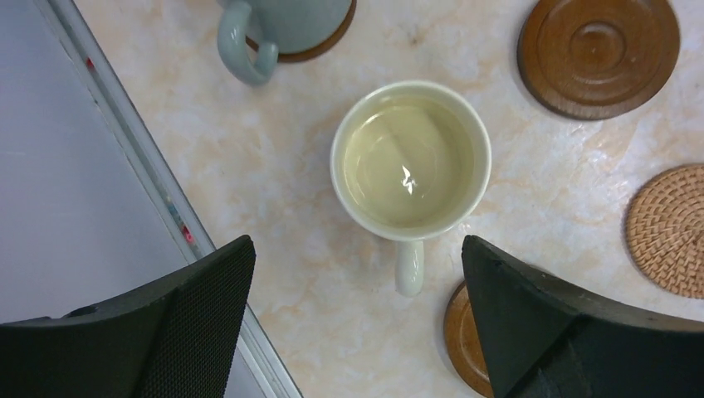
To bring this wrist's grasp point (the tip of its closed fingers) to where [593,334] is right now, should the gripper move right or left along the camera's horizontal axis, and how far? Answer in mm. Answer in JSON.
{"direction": "right", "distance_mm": 45}

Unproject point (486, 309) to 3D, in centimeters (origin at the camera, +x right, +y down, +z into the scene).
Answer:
(4.4, 3.8, 12.1)

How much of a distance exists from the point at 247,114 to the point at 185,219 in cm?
11.1

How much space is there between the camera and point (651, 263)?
0.874ft

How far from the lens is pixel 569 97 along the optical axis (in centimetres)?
26.8

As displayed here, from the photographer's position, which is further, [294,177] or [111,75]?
[111,75]

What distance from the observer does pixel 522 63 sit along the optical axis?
27.4 centimetres

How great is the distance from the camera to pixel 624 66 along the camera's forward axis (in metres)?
0.264

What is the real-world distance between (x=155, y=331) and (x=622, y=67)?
330 mm

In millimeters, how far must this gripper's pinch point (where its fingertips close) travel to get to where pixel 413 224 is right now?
139

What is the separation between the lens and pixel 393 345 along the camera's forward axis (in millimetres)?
299

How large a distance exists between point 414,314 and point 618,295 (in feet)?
0.518

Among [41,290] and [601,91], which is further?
[601,91]

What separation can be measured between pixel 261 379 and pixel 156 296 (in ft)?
0.899

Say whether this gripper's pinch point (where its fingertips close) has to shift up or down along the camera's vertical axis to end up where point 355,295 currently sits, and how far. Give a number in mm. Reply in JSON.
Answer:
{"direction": "down", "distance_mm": 62}

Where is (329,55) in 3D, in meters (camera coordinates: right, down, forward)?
(-0.024, -0.121, 0.302)

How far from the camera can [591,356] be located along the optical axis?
0.222 feet

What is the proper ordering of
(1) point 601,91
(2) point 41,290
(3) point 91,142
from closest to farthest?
(2) point 41,290
(1) point 601,91
(3) point 91,142

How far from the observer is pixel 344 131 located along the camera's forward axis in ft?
0.675

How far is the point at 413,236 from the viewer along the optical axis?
0.205 meters

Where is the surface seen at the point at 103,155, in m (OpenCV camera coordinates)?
(-0.229, -0.039, 0.319)

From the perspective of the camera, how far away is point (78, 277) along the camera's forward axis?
0.781 feet

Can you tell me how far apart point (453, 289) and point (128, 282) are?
0.830ft

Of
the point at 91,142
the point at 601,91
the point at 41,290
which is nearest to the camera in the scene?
the point at 41,290

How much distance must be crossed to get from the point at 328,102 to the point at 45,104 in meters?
0.233

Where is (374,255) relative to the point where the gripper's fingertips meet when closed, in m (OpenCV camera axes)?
(0.014, 0.028, 0.150)
